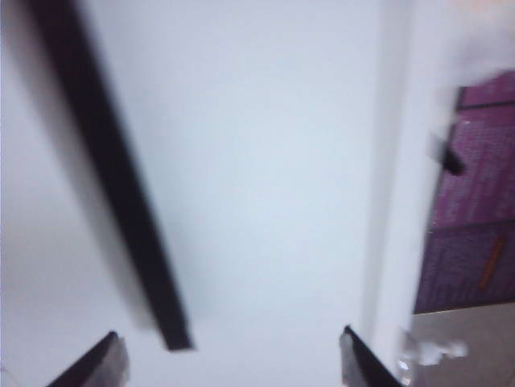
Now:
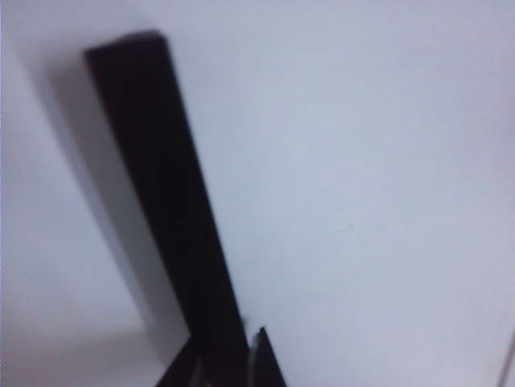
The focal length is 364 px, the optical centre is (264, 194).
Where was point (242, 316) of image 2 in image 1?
[154, 202]
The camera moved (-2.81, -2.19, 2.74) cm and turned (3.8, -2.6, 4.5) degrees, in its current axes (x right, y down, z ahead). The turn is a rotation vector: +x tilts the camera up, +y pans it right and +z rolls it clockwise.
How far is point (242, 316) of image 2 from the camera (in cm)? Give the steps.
Same point in image 1: (154, 202)
Lens distortion: small
Without the rotation = (154, 202) rotated by (-3.8, 2.6, -4.5) degrees = (173, 234)
Shift in y = 234 - 316 = -82 px
Pixels from centre = 234 - 194 = 40 px
Depth = (focal length × move down - pixels from centre × move ahead) / shift = (364 × (-2.19) - 40 × 2.74) / (-82) = (-797.16 - 109.6) / (-82) = -906.76 / (-82) = 11.1 cm
